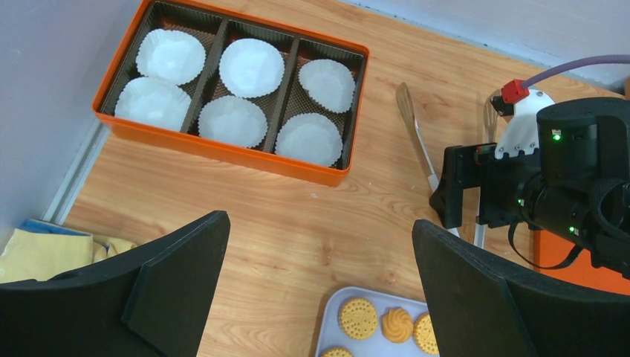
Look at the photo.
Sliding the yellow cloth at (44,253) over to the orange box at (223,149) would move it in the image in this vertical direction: up.
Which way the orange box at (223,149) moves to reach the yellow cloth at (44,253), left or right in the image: left.
